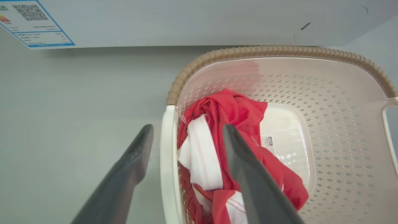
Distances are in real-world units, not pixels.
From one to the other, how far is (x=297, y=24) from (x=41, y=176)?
46.5cm

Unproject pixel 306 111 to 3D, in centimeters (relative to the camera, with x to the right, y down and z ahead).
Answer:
(18.7, 0.0, 31.5)

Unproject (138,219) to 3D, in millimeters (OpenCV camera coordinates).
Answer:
(-89, 160, 242)

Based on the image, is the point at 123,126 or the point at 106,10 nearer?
the point at 106,10

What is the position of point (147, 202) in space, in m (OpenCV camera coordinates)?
(-0.077, 0.138, 0.253)

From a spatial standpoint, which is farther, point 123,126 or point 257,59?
point 123,126

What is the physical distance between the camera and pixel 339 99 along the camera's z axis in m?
0.263

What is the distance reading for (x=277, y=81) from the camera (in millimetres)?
265

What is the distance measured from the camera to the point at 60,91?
0.896ft

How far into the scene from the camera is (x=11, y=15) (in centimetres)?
18.7

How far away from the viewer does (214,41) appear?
314mm

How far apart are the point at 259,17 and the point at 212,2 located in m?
0.082

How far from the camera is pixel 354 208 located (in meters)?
0.235

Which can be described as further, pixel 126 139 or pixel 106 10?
pixel 126 139

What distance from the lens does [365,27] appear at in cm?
32.9

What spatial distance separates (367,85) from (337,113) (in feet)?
0.181

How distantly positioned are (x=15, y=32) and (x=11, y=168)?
0.643 ft

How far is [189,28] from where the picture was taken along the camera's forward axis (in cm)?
26.9

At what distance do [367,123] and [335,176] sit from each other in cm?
9.3

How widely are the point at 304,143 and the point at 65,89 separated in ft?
1.406

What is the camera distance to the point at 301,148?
1.074 ft
